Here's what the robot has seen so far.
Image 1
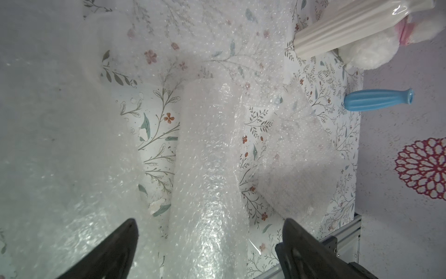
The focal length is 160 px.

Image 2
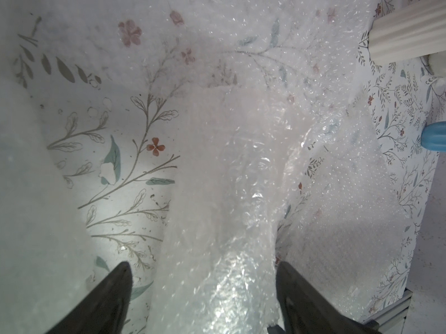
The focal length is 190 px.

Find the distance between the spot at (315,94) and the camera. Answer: approximately 230 mm
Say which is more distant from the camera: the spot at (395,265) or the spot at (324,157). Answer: the spot at (395,265)
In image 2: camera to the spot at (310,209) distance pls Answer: approximately 262 mm
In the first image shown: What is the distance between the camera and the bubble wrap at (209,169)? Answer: approximately 178 mm
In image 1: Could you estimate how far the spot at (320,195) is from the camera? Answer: approximately 431 mm
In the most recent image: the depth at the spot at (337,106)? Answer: approximately 254 mm
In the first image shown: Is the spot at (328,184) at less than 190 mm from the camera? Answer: no
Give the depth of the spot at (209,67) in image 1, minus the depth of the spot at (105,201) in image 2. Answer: 111 mm
